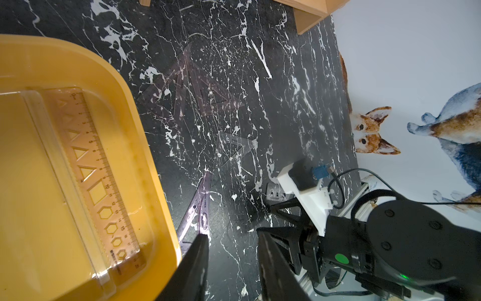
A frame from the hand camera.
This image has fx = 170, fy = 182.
Question: By how much should the gripper move forward to bring its tips level with the set squares at pixel (232, 148)? A rough figure will do.
Answer: about 0.20m

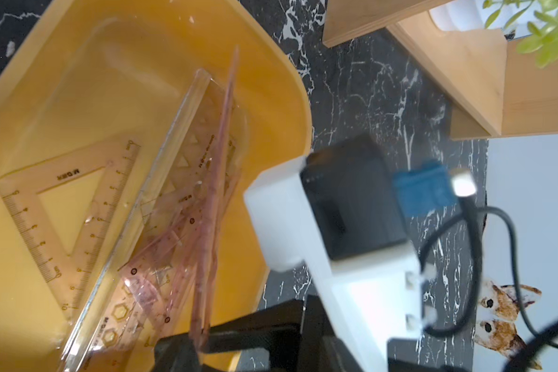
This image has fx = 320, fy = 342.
Question: By how much should the gripper move forward to bring its tips level with the set square at pixel (69, 213)? A rough figure will do.
Answer: about 0.09m

